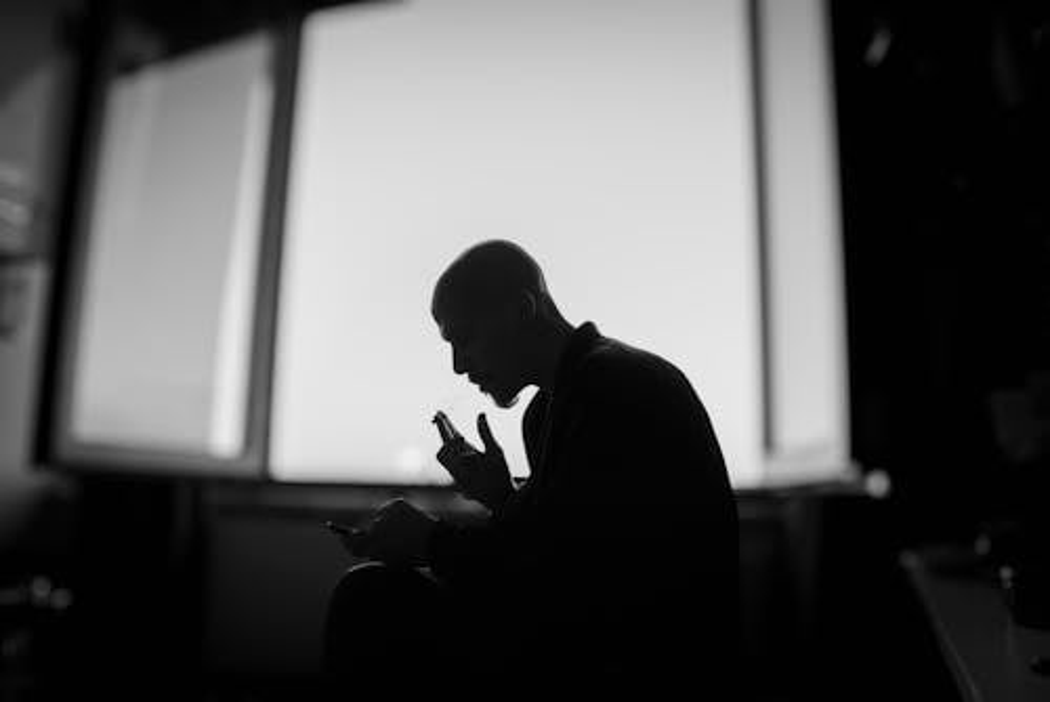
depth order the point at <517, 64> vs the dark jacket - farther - the point at <517, 64>
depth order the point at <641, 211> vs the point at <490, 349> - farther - the point at <641, 211>
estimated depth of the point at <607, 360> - 212 cm
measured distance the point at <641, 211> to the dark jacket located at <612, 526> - 75 cm
